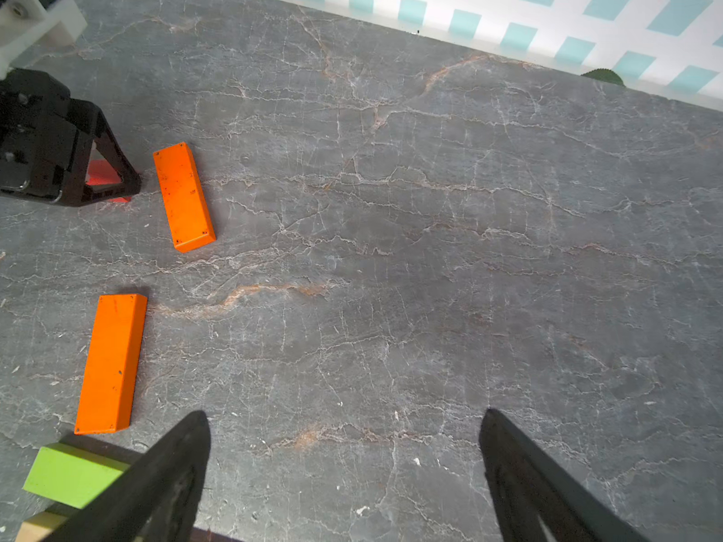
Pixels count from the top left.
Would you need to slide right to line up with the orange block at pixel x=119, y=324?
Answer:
No.
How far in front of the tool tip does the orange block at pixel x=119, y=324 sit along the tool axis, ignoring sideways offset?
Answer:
0.121 meters.
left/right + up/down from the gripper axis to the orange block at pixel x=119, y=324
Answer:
Left by 0.172 meters / down by 0.053 meters.
